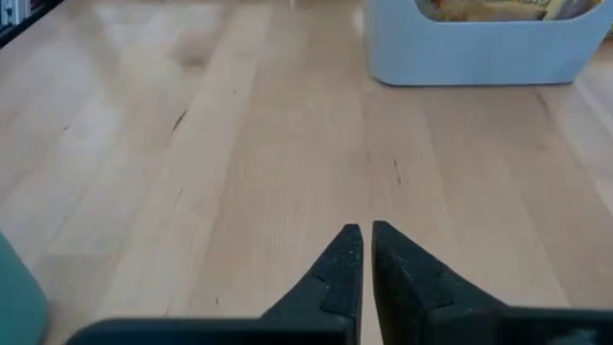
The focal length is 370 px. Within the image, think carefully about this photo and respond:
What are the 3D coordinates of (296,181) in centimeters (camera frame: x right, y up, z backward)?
(-0.6, -0.6, -24.7)

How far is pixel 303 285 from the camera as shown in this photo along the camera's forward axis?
0.227ft

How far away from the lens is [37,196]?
0.252 meters

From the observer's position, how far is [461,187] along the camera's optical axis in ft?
0.768

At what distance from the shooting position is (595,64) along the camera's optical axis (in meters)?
0.328

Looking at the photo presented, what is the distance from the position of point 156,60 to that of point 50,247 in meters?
0.218

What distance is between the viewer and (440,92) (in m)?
0.311

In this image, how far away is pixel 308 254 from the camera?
20.6 centimetres

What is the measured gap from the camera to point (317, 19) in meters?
0.428

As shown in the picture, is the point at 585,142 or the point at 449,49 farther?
the point at 449,49

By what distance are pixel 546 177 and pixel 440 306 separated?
0.222 meters

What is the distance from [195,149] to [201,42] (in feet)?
0.576

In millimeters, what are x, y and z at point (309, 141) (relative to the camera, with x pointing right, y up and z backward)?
(2, 22, -275)

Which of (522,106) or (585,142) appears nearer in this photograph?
(585,142)

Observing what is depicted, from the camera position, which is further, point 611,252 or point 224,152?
point 224,152

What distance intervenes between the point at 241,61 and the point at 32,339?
0.893ft

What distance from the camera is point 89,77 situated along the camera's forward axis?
36.0 centimetres

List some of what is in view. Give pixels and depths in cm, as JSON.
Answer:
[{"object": "tub", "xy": [486, 45], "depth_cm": 28.7}]
